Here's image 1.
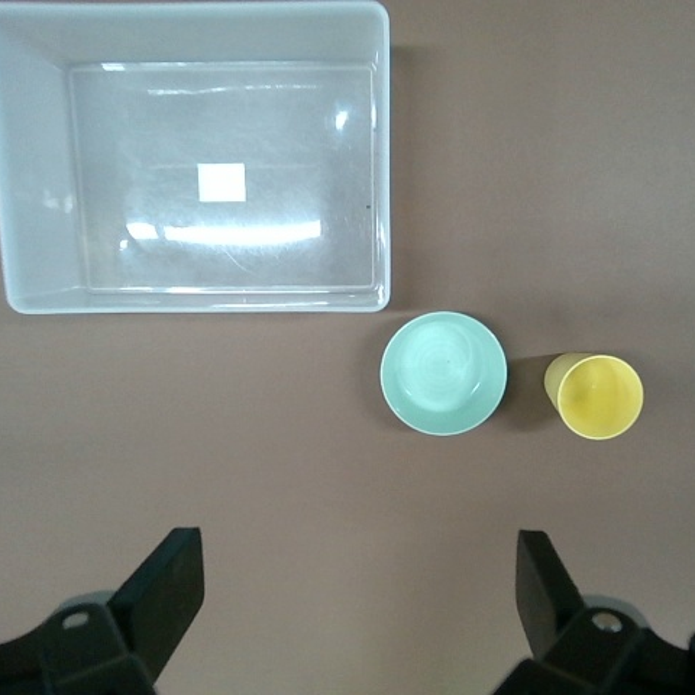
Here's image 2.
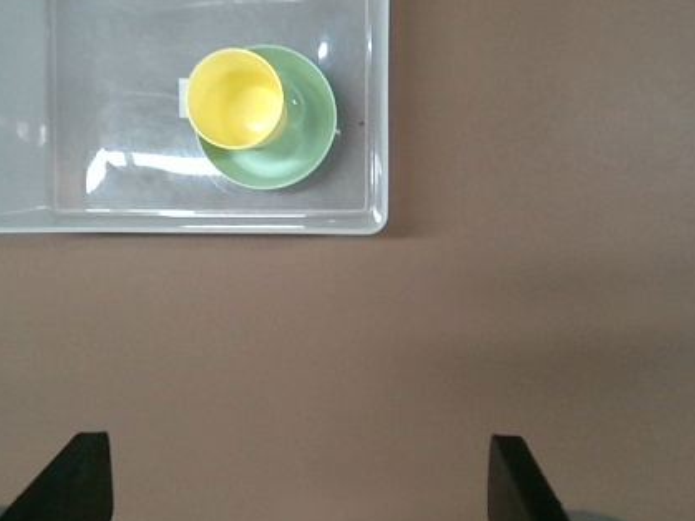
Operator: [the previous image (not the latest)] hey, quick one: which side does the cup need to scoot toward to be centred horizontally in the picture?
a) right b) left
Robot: b)
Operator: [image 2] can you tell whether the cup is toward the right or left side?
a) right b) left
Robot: b)
